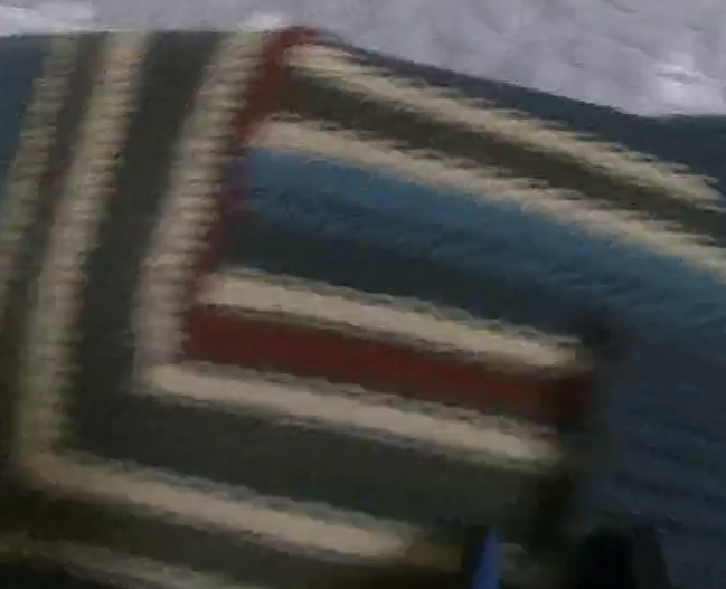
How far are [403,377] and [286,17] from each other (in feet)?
0.417

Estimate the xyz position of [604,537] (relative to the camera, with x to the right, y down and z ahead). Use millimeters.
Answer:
(45, 46, 119)

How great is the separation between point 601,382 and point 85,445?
10.6 centimetres

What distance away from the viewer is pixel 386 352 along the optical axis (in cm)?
14.0

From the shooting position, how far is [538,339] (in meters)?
0.141

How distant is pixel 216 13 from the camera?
20.6 centimetres

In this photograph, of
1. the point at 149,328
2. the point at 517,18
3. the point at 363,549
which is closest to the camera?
the point at 363,549

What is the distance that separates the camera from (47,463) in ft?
0.407

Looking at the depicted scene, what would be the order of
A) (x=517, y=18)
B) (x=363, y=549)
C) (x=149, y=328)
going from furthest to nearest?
(x=517, y=18) → (x=149, y=328) → (x=363, y=549)

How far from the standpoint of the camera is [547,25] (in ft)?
0.645

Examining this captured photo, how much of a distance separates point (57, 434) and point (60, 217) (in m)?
0.051

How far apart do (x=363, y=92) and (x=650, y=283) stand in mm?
84

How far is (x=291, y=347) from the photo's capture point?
0.141 metres

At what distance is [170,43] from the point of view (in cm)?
17.0

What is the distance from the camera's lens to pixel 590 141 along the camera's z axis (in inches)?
6.49

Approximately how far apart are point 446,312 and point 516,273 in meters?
0.018

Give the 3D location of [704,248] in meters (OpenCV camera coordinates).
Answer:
(0.081, -0.013, 0.151)

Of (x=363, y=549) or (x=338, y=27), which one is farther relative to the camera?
(x=338, y=27)

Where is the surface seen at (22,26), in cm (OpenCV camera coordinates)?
(-12.0, -9.0, 19.9)

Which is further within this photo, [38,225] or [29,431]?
[38,225]

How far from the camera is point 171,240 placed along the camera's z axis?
152 millimetres

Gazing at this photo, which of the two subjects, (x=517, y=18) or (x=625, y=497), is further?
(x=517, y=18)

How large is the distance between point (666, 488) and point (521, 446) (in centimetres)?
3.0
